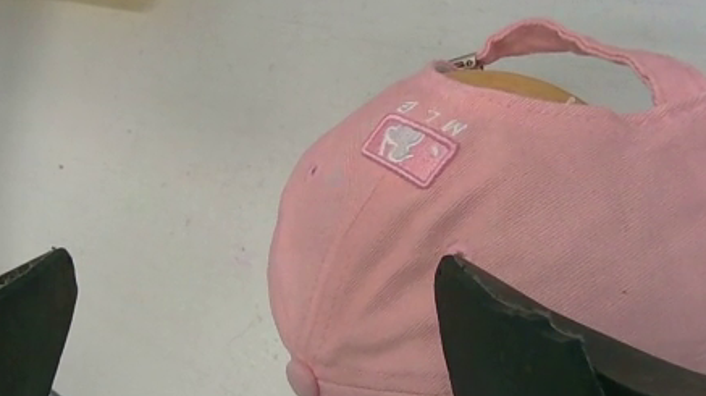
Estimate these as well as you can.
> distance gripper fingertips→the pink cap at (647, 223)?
4.2 inches, roughly.
